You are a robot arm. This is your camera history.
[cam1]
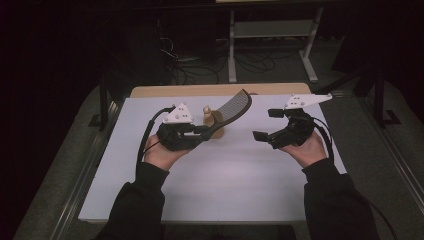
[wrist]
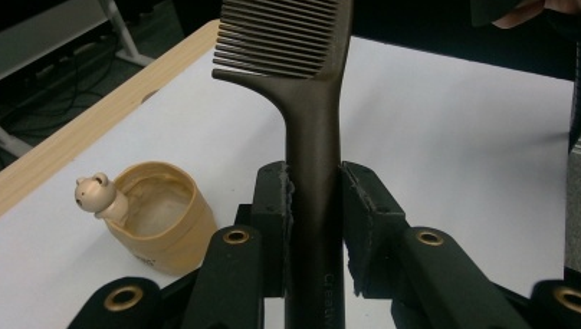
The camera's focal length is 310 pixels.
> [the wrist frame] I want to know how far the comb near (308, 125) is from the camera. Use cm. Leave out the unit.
8.7
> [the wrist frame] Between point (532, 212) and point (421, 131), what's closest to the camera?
point (532, 212)
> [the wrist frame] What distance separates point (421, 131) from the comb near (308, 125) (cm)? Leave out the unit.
32.2
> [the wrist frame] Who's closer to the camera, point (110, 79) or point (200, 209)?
point (200, 209)
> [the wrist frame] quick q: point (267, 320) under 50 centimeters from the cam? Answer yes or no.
Yes.
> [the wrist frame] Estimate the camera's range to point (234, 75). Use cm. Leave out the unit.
8.6
